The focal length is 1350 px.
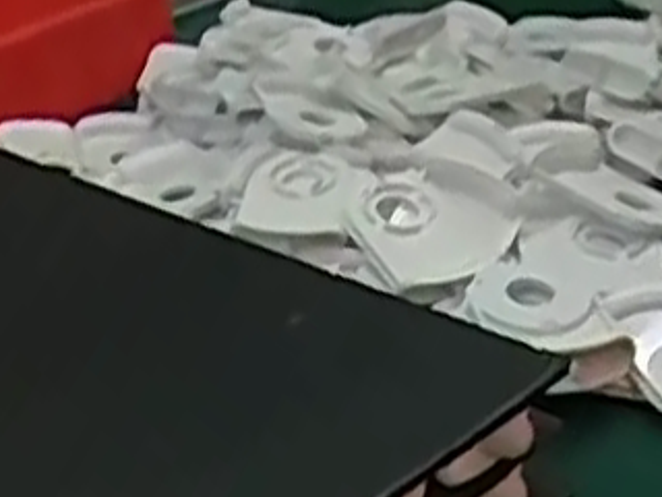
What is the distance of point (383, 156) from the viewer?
795mm

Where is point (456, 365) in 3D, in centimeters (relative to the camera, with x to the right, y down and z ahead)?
(4.8, 4.5, 53.1)

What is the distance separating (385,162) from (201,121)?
0.196 m

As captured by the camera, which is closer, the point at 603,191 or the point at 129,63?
the point at 603,191

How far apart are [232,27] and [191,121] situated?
15.1cm

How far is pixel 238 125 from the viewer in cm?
90.3

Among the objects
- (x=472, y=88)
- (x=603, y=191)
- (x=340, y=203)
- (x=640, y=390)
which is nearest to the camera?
(x=640, y=390)

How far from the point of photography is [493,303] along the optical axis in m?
0.645

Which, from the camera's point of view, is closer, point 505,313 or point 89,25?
point 505,313

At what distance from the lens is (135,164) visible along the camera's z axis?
890mm

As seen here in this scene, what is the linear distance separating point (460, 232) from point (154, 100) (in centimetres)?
34.1

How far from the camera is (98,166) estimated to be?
0.921m

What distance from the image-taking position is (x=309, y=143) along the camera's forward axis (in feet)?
2.585

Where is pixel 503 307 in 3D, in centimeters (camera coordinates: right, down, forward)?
(8.1, 2.8, 64.8)

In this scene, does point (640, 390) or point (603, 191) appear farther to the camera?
point (603, 191)

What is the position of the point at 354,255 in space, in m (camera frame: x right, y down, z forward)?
(0.012, 0.004, 0.697)

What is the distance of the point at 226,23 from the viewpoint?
1078mm

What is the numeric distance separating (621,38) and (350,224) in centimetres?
59.5

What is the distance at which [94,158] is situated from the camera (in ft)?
3.111

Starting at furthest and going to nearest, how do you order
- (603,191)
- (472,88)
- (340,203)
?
1. (472,88)
2. (603,191)
3. (340,203)

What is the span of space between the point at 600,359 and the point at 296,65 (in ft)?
1.169

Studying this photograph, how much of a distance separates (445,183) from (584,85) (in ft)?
0.799

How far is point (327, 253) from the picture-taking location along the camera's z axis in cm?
70.2
